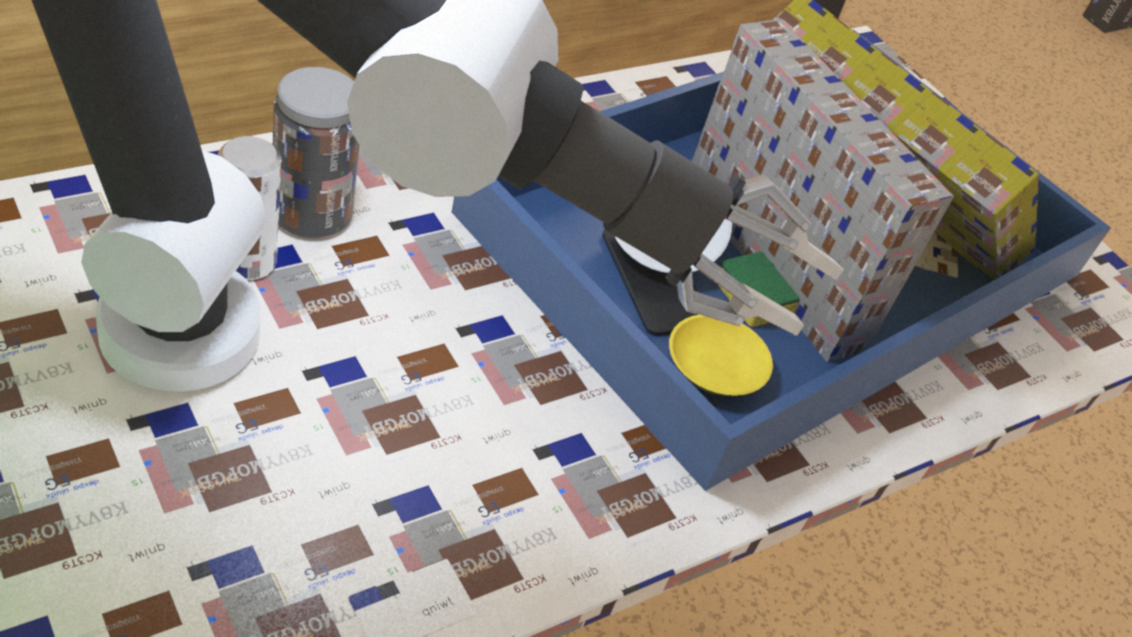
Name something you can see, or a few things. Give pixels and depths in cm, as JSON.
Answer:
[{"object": "jar", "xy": [315, 152], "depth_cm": 110.8}, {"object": "card", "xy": [413, 602], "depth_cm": 94.3}]

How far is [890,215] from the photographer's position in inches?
42.91

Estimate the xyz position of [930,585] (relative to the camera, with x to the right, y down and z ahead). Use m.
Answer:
(0.601, 0.439, 2.012)

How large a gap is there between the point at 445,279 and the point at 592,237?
172 mm

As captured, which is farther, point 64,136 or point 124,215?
point 64,136

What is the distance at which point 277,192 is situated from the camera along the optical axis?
1.081 m

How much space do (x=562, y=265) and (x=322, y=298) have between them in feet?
0.742

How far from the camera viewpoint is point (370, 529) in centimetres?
98.1

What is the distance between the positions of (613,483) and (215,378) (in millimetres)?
352

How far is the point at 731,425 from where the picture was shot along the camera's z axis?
103.3cm

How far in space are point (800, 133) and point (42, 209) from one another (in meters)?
0.722

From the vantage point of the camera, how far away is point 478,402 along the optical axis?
1093 mm

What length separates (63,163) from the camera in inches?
53.13

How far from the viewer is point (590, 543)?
1.014m

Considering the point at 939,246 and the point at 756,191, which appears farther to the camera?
the point at 939,246

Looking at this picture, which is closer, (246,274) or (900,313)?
(246,274)

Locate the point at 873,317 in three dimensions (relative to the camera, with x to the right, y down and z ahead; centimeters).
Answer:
(29.9, -0.1, 118.8)

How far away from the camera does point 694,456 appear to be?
1.070 meters
